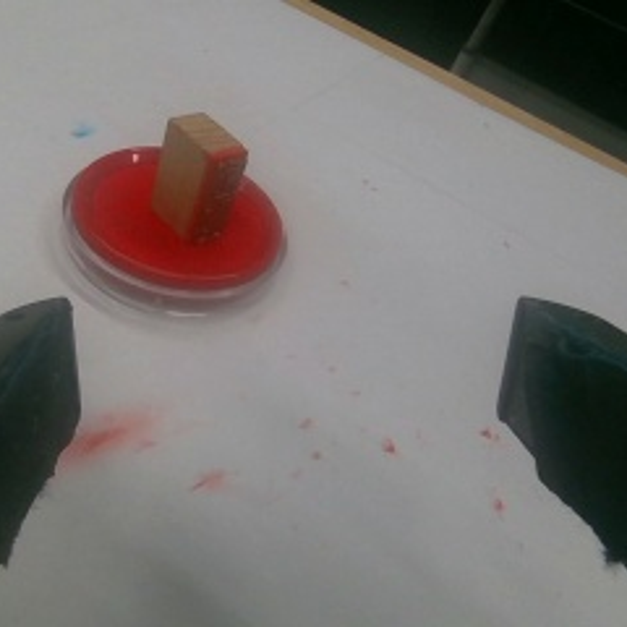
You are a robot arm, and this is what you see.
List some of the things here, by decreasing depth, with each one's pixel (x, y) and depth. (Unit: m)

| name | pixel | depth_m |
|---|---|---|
| red round dish | [111, 210] | 0.194 |
| wooden block | [199, 171] | 0.175 |

